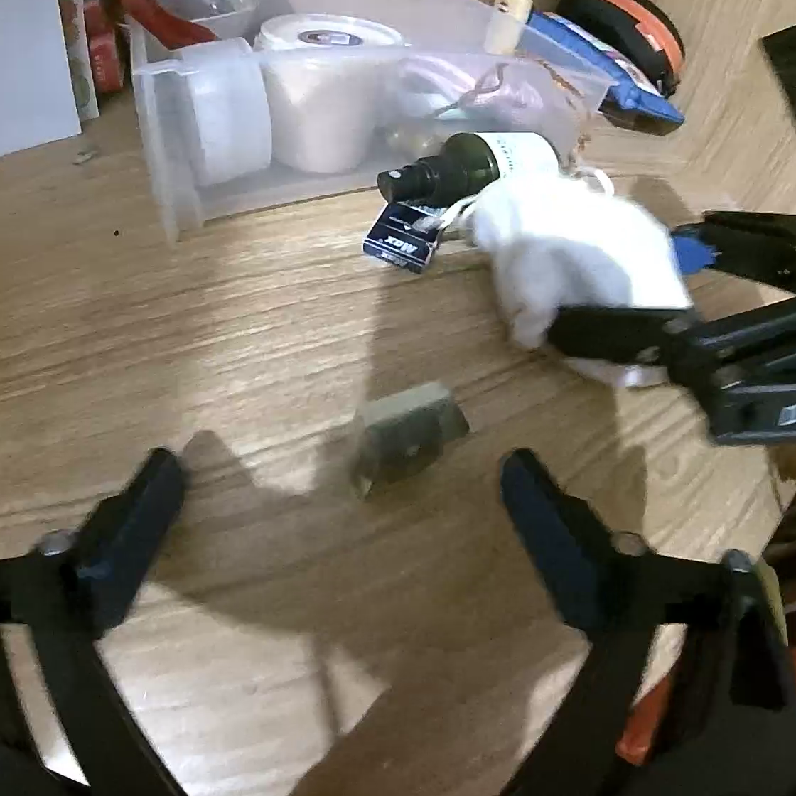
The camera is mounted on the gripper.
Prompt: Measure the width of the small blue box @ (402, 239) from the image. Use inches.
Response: 1.1 in

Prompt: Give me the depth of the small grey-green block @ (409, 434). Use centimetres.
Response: 10.3 cm

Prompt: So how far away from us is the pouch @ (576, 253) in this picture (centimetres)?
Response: 13.0 cm

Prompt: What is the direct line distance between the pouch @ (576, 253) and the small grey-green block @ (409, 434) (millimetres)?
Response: 86 mm

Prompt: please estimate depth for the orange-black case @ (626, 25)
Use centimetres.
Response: 27.4 cm

